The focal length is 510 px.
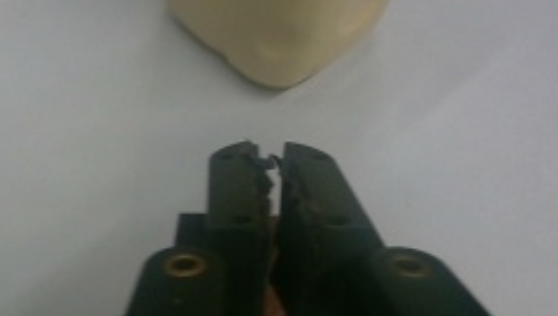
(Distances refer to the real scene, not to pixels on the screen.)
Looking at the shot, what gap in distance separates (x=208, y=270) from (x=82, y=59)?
17.5 centimetres

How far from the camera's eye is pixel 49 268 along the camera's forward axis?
0.547ft

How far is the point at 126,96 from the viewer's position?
208 millimetres

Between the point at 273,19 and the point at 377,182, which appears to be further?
the point at 377,182

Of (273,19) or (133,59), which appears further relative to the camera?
(133,59)

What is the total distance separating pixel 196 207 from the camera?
188 millimetres

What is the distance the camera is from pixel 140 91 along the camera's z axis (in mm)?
210

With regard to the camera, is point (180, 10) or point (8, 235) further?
point (180, 10)

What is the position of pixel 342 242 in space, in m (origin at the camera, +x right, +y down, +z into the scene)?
(0.009, 0.013, 0.077)

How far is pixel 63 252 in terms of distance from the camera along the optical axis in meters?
0.170

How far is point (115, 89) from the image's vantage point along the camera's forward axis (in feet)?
0.685

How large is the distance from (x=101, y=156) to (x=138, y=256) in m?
0.044

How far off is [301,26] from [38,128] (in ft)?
0.362

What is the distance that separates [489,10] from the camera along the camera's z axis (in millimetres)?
267

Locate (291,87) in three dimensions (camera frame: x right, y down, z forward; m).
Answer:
(0.005, -0.031, 0.224)

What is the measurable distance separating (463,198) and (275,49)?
0.311ft

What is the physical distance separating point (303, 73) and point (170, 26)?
0.068 meters

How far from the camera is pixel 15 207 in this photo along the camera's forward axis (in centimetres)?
17.5

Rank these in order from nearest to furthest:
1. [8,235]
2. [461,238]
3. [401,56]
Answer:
[8,235], [461,238], [401,56]

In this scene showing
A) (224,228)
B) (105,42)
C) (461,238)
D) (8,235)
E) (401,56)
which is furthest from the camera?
(401,56)

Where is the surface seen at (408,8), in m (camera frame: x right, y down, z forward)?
(0.063, -0.074, 0.260)

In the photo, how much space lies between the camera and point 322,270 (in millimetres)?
74

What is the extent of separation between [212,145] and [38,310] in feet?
0.291
